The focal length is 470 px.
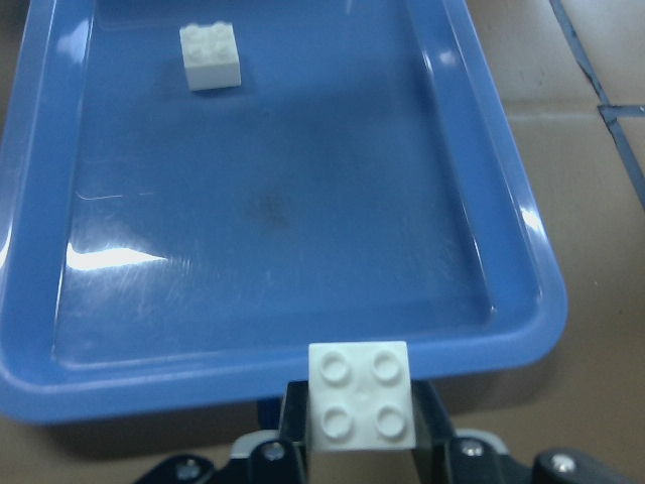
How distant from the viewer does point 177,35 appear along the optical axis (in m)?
0.313

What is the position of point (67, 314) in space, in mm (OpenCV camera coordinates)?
(-125, 35, 227)

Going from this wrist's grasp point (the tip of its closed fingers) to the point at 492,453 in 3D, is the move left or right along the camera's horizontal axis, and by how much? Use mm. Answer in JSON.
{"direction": "right", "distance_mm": 28}

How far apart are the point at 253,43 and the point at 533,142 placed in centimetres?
19.5

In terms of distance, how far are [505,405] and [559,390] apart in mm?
30

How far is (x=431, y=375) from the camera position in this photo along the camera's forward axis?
0.654 feet

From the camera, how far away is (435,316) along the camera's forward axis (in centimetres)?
24.4

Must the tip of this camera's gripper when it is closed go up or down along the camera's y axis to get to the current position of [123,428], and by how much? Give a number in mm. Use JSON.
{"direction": "down", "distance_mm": 25}

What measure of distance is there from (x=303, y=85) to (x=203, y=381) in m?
0.197

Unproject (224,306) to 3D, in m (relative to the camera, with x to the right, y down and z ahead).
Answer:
(-0.051, 0.032, 0.236)

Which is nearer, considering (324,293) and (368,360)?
(368,360)

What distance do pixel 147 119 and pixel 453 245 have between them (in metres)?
0.194

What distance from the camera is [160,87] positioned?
292mm

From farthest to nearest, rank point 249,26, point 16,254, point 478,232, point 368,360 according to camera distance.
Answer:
point 249,26, point 478,232, point 16,254, point 368,360

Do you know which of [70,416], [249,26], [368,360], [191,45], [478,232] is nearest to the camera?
[368,360]

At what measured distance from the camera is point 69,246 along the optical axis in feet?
0.794

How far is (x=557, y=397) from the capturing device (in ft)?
0.760

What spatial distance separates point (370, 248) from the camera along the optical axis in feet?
0.844

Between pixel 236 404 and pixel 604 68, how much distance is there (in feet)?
1.106

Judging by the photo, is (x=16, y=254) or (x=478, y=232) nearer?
(x=16, y=254)

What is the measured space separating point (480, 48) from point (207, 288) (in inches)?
8.42

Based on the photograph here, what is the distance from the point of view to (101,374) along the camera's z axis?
0.207 metres

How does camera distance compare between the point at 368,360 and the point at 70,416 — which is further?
the point at 70,416

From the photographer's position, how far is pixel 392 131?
29.3 cm

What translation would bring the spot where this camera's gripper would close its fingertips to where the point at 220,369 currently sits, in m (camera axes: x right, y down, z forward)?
(-0.055, -0.005, 0.033)

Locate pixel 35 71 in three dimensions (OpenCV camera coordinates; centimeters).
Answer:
(-15.8, -9.3, 25.4)

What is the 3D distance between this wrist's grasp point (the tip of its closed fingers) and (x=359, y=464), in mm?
66
